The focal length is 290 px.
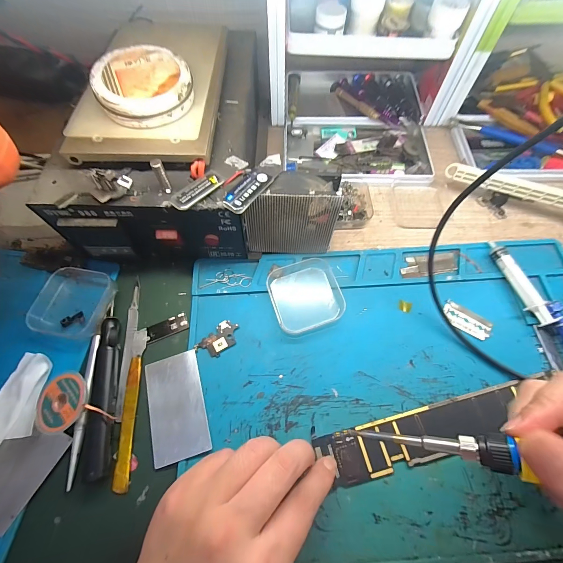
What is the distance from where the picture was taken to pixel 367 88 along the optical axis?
0.403 metres

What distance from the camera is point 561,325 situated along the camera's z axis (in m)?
0.254

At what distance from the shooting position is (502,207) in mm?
332

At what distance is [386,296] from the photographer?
27.9 centimetres

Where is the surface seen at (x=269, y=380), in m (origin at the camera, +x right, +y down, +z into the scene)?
(-0.010, 0.085, 0.248)

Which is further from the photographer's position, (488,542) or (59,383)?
(59,383)

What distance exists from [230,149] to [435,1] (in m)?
0.260

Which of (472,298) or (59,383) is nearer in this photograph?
(59,383)

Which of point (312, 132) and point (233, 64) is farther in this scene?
point (312, 132)

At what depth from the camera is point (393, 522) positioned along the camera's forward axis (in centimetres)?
20.3

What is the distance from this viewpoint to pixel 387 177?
1.104 ft

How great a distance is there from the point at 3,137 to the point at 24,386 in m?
0.189

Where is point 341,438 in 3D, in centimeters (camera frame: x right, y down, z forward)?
(4.7, 12.2, 22.6)

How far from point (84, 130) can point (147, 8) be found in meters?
0.248

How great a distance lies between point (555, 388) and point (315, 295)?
0.564ft

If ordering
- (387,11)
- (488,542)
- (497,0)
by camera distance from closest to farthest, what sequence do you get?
1. (488,542)
2. (497,0)
3. (387,11)

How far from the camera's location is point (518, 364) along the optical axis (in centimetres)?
24.9

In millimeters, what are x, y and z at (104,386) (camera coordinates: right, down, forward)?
(-143, 85, 233)

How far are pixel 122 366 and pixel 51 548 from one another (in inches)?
4.88

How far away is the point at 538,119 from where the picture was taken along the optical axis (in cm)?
36.0

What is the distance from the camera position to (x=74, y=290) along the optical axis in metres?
0.278

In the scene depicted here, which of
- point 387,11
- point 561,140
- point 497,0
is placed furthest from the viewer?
point 561,140

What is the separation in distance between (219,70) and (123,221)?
0.562 ft
